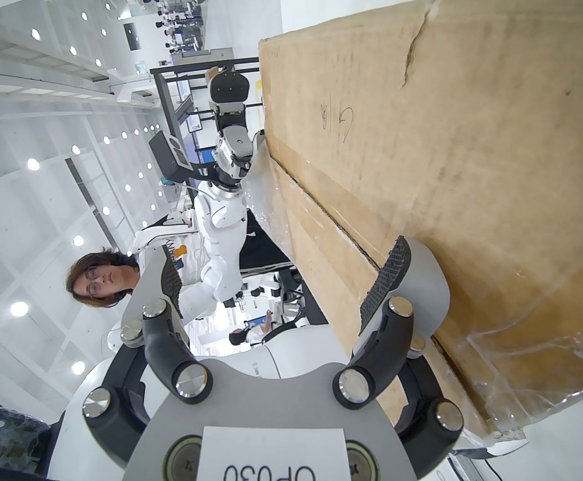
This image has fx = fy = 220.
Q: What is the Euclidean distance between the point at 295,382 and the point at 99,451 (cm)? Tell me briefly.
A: Looks like 46.0 cm.
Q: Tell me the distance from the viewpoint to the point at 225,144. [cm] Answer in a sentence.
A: Its depth is about 32.3 cm.
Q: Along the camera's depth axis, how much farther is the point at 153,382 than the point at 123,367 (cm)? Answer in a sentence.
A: My estimate is 33.2 cm.
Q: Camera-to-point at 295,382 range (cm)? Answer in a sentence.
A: The camera is 6.3 cm from the point at 295,382.
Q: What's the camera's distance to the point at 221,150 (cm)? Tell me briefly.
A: Looks like 33.9 cm.
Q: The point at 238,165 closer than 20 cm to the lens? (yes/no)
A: No.
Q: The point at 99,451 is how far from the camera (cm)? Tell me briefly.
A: Estimated at 29.2 cm.
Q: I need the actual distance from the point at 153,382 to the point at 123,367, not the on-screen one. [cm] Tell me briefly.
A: Straight line: 45.1 cm.
